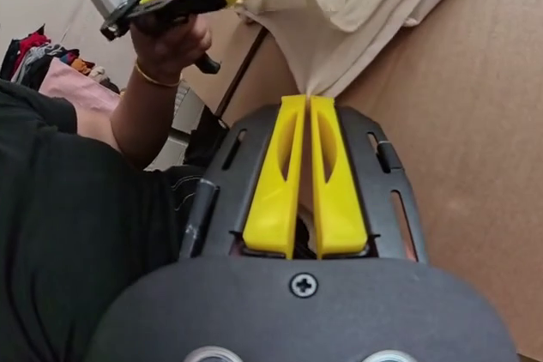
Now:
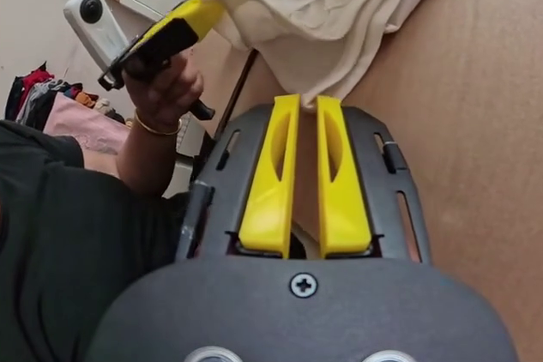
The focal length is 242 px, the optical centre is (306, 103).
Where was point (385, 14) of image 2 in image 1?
[407, 7]
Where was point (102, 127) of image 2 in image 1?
[96, 95]
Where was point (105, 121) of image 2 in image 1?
[99, 89]
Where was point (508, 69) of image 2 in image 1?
[519, 73]
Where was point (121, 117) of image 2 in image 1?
[115, 87]
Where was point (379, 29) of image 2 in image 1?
[398, 22]
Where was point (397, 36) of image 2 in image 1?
[415, 30]
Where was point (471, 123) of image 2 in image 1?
[482, 120]
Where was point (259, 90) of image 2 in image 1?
[268, 69]
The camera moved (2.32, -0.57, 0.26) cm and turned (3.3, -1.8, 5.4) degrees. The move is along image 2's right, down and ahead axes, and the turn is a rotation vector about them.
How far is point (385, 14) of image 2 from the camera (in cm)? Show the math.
In image 1: (407, 7)
Lens distortion: too large to triangulate
Depth by eye ≈ 21.7 cm
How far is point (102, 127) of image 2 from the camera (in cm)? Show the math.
In image 1: (96, 95)
Lens distortion: too large to triangulate
Depth by eye ≈ 110.7 cm
